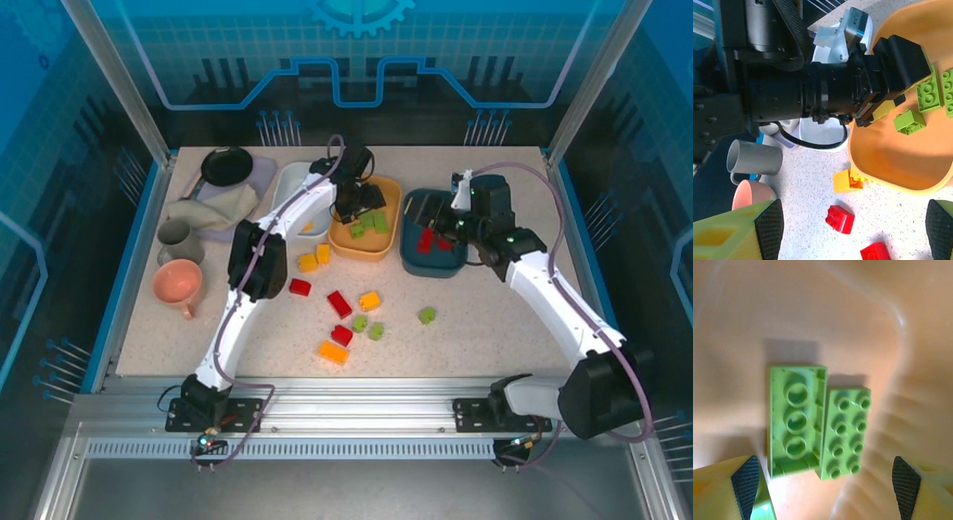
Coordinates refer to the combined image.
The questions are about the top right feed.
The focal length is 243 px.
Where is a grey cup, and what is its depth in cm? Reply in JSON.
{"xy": [754, 157], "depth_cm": 58.5}
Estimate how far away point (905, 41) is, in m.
0.25
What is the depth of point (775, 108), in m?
0.22
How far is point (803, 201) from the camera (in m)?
0.52
